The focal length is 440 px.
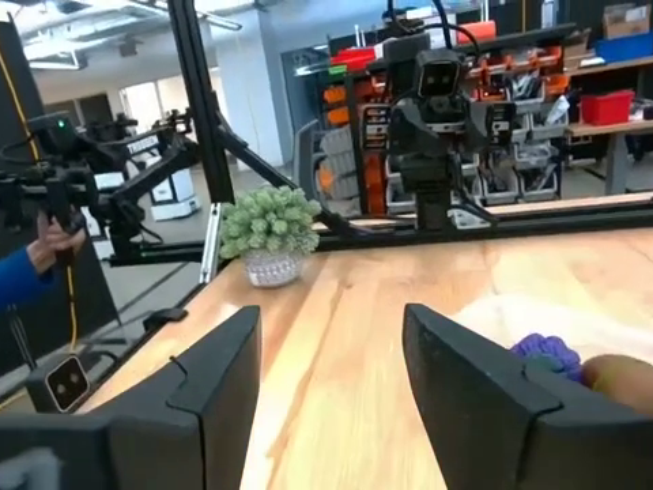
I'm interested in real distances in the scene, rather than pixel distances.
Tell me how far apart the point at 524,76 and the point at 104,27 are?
13.975 ft

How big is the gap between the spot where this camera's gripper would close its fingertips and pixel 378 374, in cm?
32.6

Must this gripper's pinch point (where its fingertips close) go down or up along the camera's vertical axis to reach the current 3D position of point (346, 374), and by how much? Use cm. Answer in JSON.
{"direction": "down", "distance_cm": 10.5}

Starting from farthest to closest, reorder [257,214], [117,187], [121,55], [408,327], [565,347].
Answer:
[121,55]
[117,187]
[257,214]
[565,347]
[408,327]

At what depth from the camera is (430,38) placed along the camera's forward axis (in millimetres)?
572

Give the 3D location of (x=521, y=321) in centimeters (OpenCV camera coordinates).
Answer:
(20.0, 7.9, 47.2)

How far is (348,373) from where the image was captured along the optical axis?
1.391 ft

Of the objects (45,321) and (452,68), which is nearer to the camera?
(452,68)

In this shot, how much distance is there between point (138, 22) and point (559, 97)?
419.0 centimetres

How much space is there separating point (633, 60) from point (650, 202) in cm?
406.2

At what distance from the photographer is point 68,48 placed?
172.49 inches

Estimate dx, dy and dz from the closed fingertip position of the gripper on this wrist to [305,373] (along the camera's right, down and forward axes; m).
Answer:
(-0.022, 0.107, 0.323)

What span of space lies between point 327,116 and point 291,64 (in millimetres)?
2582

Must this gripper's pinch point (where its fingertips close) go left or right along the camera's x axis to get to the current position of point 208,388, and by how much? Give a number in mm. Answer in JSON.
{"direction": "left", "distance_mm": 18}

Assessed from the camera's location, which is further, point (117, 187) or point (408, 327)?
point (117, 187)

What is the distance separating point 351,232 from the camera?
753 millimetres

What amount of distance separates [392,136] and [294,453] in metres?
0.365

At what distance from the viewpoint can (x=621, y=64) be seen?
3.858 m

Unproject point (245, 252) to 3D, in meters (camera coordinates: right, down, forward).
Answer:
(-0.114, 0.010, 0.609)

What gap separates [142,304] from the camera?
9.429ft

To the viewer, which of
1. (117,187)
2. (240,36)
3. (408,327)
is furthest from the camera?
(240,36)

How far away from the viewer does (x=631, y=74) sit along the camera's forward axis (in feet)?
13.312

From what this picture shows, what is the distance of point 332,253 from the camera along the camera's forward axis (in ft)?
2.492

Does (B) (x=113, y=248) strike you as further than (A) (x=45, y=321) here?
No

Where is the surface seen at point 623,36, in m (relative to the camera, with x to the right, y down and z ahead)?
(2.471, -1.746, 3.893)

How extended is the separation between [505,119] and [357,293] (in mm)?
280

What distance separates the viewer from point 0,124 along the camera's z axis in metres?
1.947
